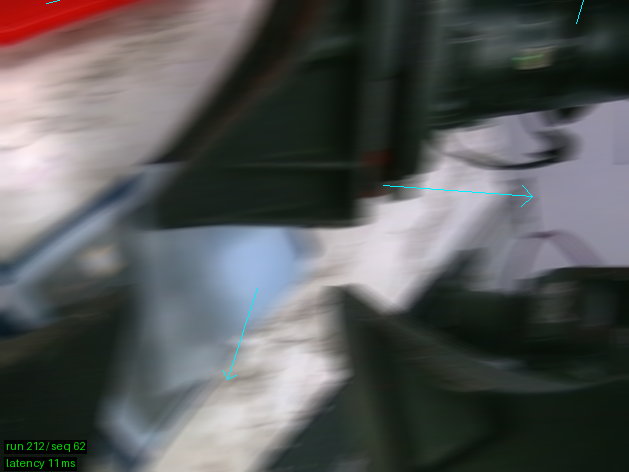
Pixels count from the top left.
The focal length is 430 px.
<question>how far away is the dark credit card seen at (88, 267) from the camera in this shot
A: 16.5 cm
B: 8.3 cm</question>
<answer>A</answer>
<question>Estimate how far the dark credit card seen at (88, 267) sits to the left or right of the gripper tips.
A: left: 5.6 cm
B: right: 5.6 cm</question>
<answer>A</answer>
